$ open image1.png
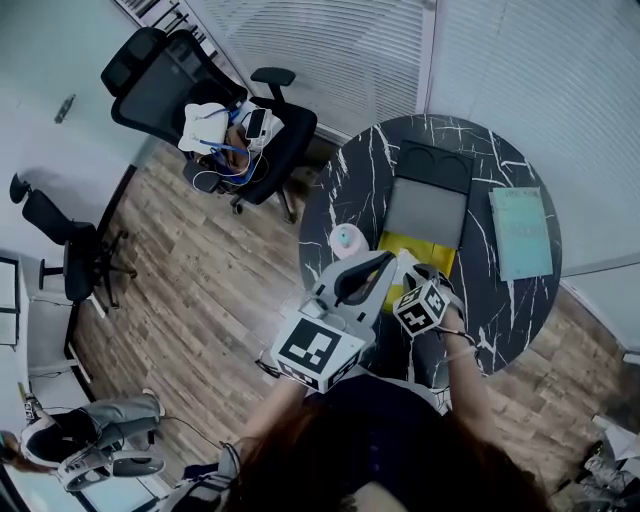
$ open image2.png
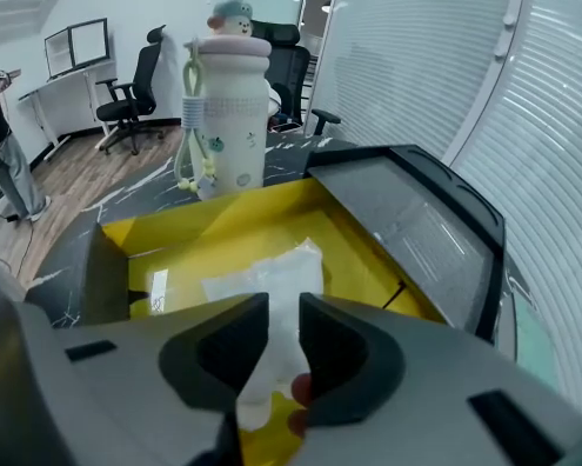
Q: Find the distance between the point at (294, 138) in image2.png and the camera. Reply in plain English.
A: Depth: 0.351 metres.
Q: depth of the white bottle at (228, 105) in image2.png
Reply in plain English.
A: Close to 0.103 metres.
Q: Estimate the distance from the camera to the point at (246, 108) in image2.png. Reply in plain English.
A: Around 0.111 metres.
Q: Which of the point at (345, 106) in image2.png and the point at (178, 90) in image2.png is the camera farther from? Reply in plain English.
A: The more distant is the point at (178, 90) in image2.png.
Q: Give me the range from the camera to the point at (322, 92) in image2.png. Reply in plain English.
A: I'd estimate 0.934 metres.
